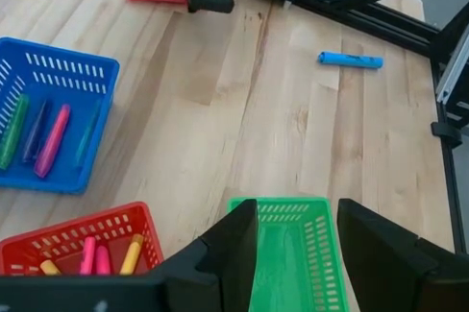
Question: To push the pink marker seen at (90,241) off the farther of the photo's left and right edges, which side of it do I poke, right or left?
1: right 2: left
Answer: 2

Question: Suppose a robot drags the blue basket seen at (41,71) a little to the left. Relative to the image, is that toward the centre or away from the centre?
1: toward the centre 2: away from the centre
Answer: 2

